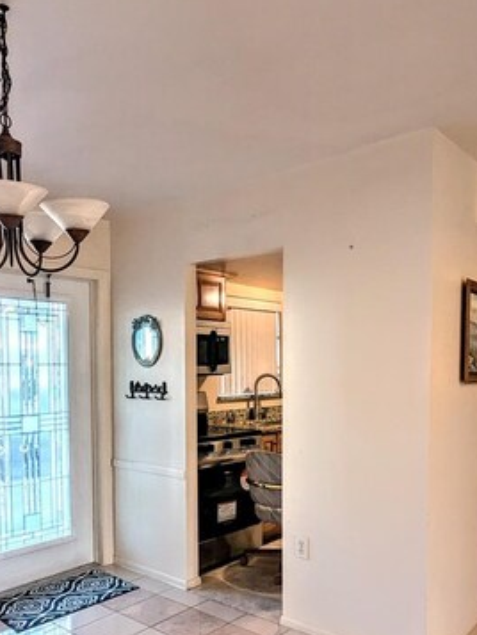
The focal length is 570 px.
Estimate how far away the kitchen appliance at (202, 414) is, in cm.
426.6
